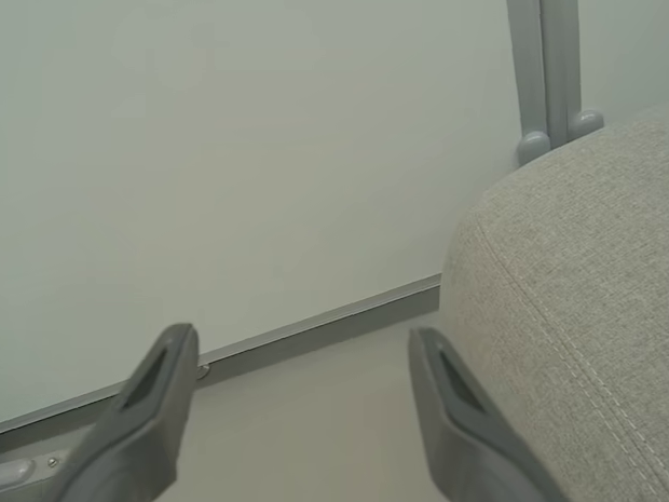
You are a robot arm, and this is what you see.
the spot at pixel (142, 163) distance from lens ... 63 cm.
measured distance the spot at pixel (67, 98) to the spot at pixel (591, 489) ... 61 cm.
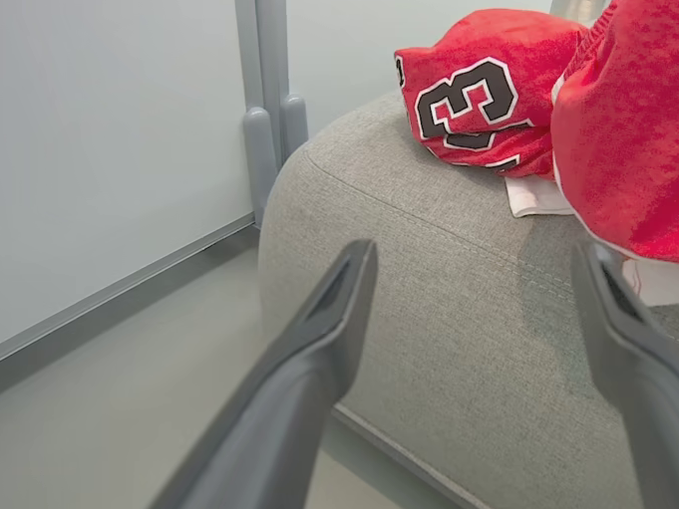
the spot at pixel (675, 414) distance from lens ... 6 cm.
measured distance the spot at pixel (216, 210) to the spot at pixel (388, 170) ... 41 cm.
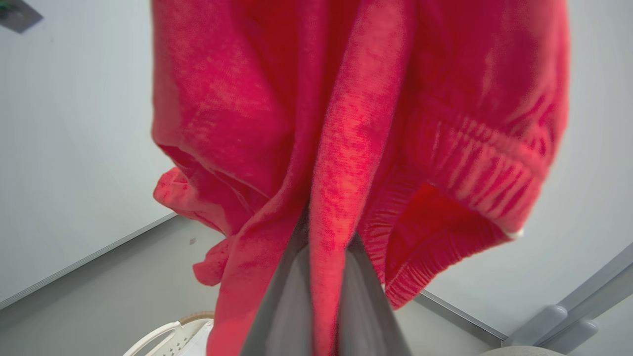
the spot at pixel (52, 259) distance from lens ... 46 cm.
measured distance the spot at pixel (80, 57) to the spot at pixel (160, 255) ... 51 cm.
